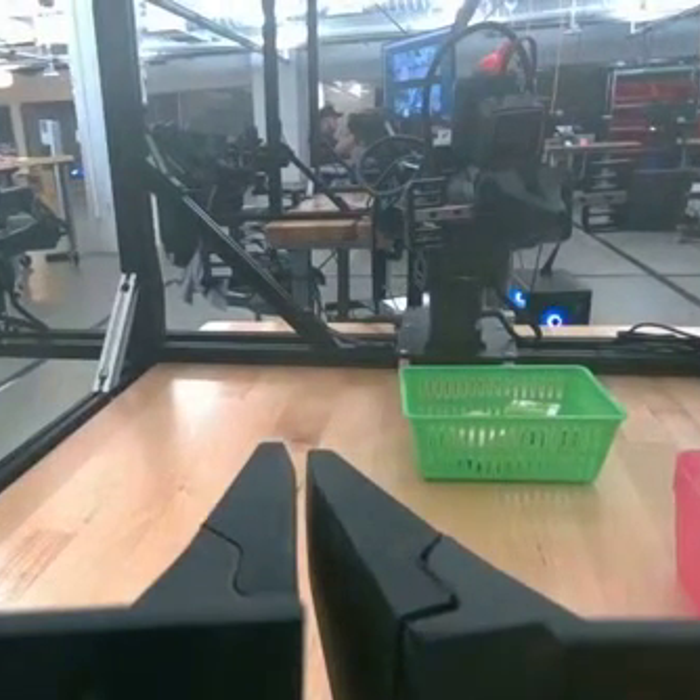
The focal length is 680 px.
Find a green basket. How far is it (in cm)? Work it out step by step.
Pixel: (512, 422)
Edges: (411, 423), (619, 423)
Span in pixels = 619 - 411 = 208 px
Real span ≈ 13.9 cm
Depth = focal length × real span / span in pixels = 680 × 13.9 / 208 = 45.4 cm
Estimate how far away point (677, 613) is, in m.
0.357
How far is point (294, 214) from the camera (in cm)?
212.6
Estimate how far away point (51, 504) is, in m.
0.508
